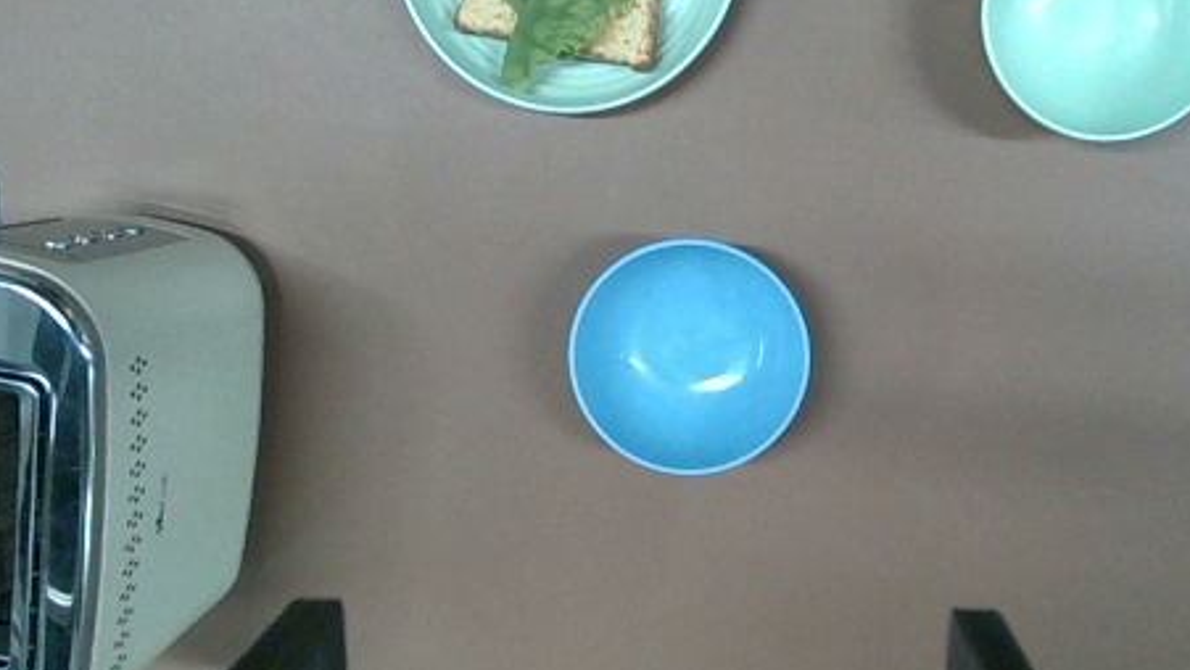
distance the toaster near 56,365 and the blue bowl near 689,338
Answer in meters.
approximately 0.324 meters
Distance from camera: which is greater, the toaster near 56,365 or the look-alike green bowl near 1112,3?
the look-alike green bowl
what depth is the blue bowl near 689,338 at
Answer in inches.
approximately 24.3 inches
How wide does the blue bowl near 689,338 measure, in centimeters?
approximately 13.7 centimeters
